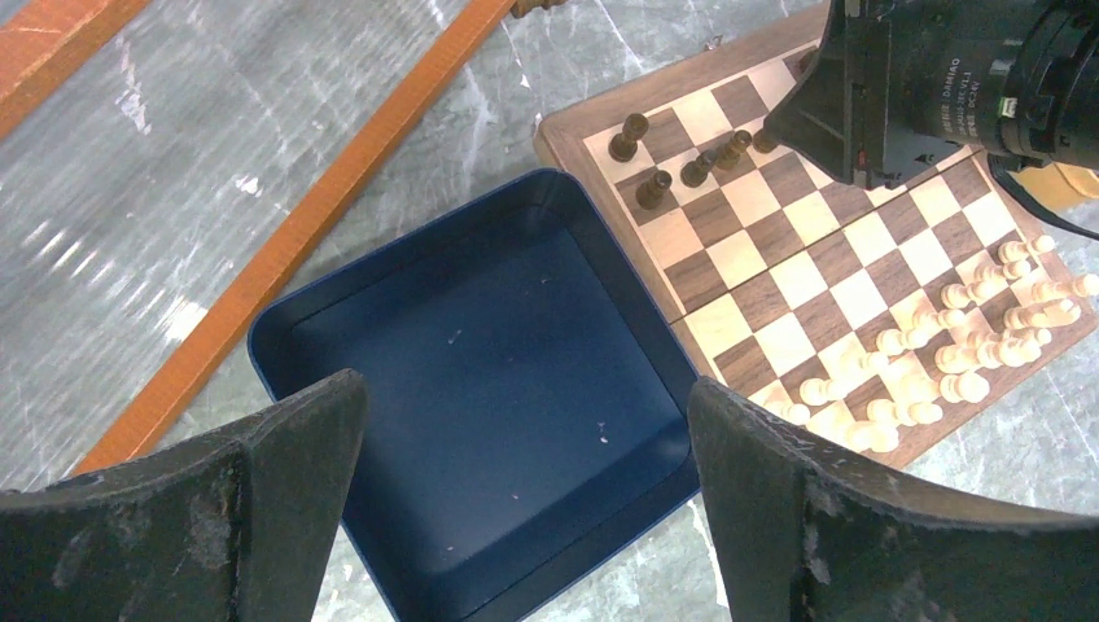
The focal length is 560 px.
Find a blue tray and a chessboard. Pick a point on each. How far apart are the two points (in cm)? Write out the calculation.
Blue tray: pixel (494, 320), depth ≈ 33.2 cm
Chessboard: pixel (871, 305), depth ≈ 35.0 cm
Offset across the image ≈ 23.6 cm
Depth offset = 35.0 - 33.2 = 1.8 cm
Total distance = √(offset across the image² + depth offset²) = √(23.6² + 1.8²) = 23.7 cm
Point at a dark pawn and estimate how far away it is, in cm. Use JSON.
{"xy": [624, 143], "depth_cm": 32.9}
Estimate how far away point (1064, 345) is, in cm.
37.0
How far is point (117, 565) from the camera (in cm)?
6.3
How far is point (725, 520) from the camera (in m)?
0.117
